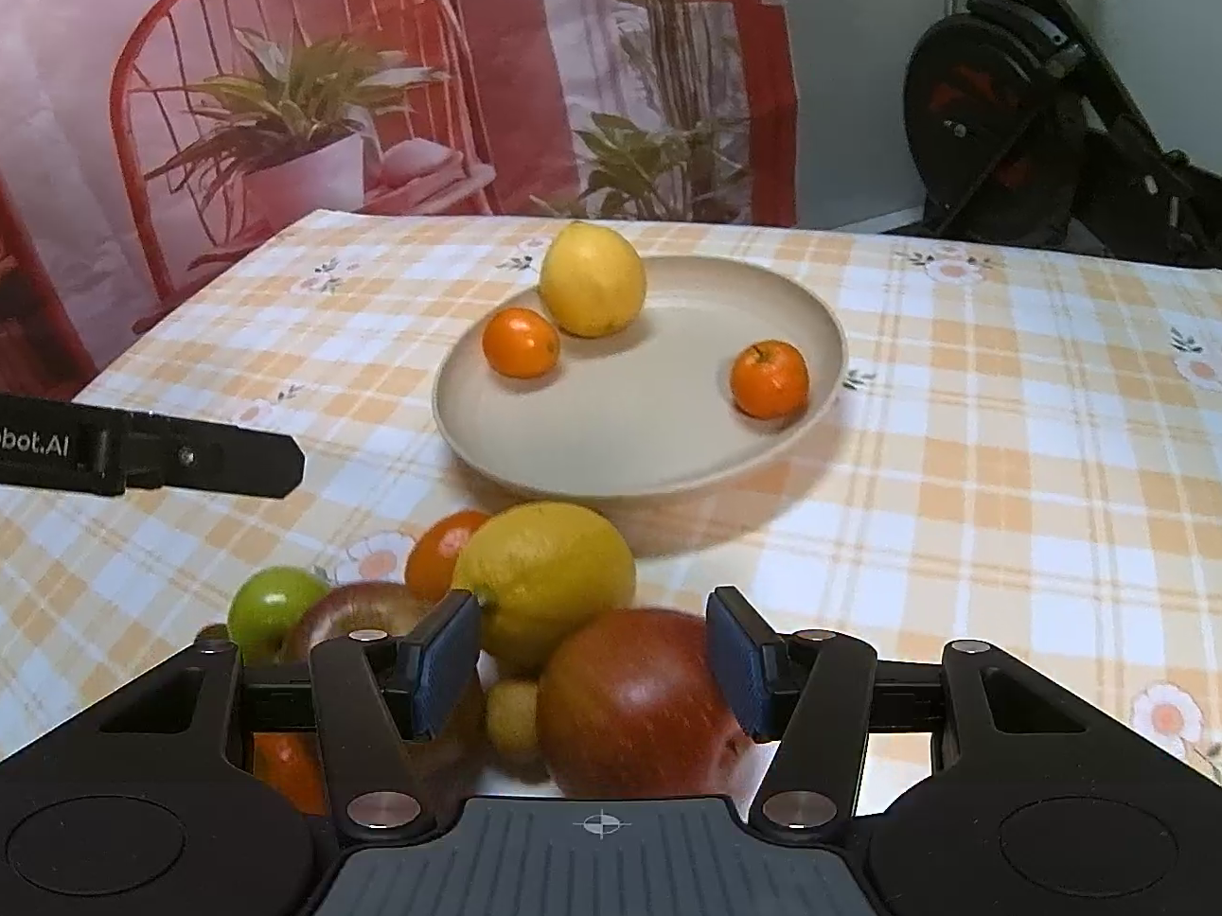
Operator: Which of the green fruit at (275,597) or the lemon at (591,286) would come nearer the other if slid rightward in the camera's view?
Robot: The green fruit.
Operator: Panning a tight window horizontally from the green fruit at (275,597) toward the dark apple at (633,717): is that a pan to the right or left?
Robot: Right.
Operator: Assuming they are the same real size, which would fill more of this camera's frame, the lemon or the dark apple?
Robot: The dark apple.
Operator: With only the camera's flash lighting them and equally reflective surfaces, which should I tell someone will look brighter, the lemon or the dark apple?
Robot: The dark apple.
